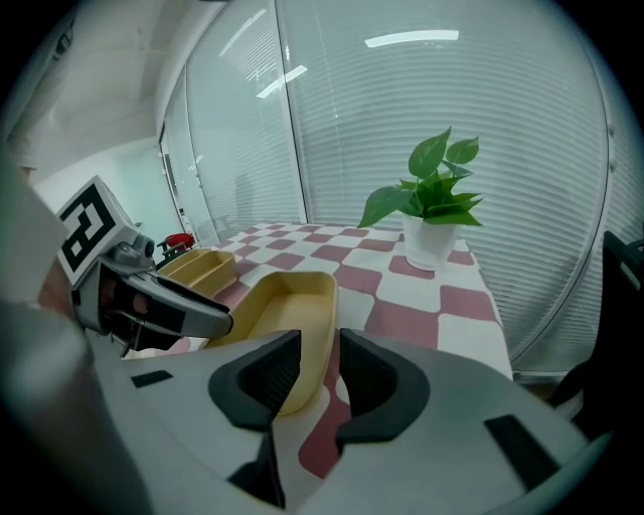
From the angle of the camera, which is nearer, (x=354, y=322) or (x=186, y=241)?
(x=354, y=322)

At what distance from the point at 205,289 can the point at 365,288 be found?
283 millimetres

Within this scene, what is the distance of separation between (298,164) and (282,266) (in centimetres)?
40.1

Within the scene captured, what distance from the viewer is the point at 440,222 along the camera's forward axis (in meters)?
0.157

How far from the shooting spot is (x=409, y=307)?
0.182 metres

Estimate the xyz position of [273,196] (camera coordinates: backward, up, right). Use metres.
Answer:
(-0.674, 0.268, -0.226)

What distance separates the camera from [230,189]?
82.6 cm

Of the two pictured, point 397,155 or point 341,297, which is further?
point 397,155

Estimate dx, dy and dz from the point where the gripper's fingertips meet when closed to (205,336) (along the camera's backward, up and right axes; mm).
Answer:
(-2, -23, -98)

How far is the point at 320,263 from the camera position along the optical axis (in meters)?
0.318

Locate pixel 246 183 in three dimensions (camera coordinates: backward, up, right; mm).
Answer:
(-733, 379, -407)

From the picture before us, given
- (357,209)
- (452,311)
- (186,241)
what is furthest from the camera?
(186,241)

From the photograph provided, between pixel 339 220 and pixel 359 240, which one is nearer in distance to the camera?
pixel 359 240

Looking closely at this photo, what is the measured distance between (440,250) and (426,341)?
145 mm

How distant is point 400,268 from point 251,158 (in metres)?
0.788

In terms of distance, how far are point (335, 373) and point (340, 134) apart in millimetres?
575

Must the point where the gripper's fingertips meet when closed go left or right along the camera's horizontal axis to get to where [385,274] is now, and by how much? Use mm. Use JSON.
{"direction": "right", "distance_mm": 120}

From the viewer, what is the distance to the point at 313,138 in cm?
45.7

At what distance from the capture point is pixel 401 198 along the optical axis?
0.163m

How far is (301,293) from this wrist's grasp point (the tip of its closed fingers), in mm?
112

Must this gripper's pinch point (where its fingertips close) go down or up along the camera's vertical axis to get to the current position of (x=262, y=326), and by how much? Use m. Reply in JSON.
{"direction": "down", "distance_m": 0.035}

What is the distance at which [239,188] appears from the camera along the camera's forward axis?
777 millimetres

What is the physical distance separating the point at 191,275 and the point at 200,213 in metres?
1.378

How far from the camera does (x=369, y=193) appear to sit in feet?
1.487

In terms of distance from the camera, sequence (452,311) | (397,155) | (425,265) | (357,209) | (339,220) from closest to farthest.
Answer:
(452,311), (425,265), (397,155), (357,209), (339,220)

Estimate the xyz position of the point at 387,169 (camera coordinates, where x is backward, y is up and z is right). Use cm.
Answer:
(-39.1, 24.6, 19.5)

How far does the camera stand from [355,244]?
1.227ft
